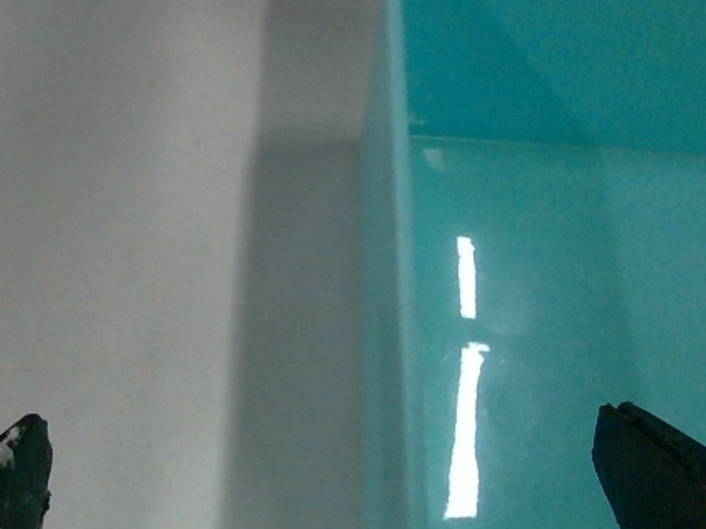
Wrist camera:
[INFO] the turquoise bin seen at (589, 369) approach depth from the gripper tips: 10.8 centimeters
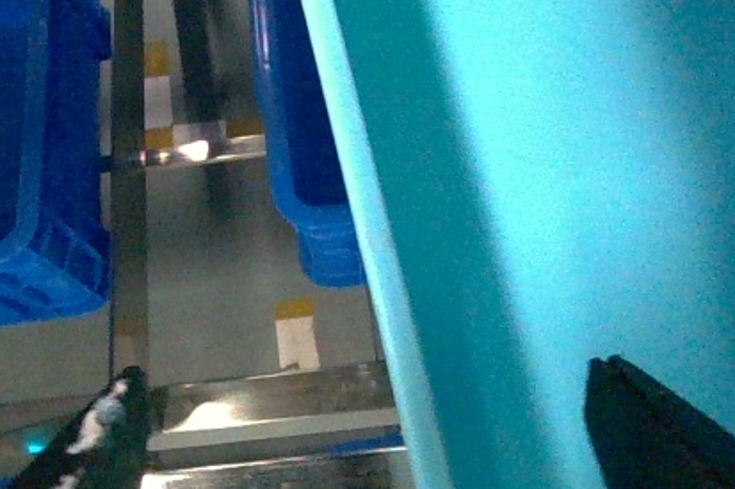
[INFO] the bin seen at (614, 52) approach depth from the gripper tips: 11.7 centimeters
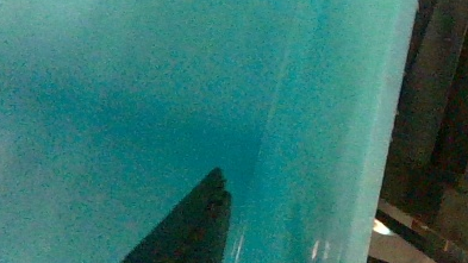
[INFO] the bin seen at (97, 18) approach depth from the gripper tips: 7.1 centimeters
